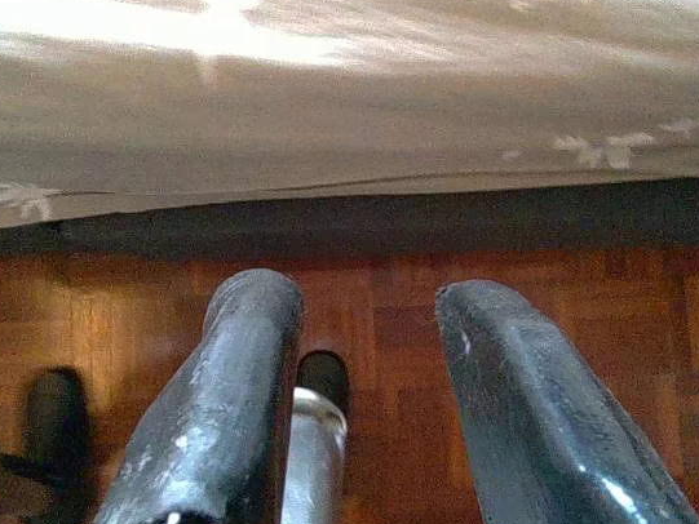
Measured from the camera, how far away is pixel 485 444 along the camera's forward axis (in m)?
0.076

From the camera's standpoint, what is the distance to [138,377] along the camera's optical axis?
26.49 inches

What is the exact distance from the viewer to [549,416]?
0.195ft

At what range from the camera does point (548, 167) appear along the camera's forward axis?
37.1 centimetres

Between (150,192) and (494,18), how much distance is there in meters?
0.266

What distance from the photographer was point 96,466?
0.659 m

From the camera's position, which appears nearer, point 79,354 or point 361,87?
point 361,87

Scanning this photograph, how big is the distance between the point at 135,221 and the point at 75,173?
0.107 m

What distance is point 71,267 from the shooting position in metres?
0.681

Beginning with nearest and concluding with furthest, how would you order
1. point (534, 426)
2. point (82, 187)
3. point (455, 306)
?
point (534, 426), point (455, 306), point (82, 187)

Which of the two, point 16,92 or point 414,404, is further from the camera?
point 414,404

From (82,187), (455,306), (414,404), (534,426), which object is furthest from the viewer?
(414,404)

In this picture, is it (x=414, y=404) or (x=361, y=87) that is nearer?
(x=361, y=87)

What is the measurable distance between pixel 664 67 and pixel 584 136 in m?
0.072

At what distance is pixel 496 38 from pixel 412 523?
0.605 m

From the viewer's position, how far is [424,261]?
2.232 feet

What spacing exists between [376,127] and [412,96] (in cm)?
3.5

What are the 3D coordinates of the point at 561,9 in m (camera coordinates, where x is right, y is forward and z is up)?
(0.098, 0.235, 0.116)

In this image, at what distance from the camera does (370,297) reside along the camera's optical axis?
2.218 feet

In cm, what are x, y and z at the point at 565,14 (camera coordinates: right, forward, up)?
(10.0, 23.7, 11.5)

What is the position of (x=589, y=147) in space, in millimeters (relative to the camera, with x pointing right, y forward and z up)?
(161, 342, 77)

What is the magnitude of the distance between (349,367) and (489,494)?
61.0 centimetres

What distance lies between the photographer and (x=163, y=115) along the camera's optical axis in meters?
0.278
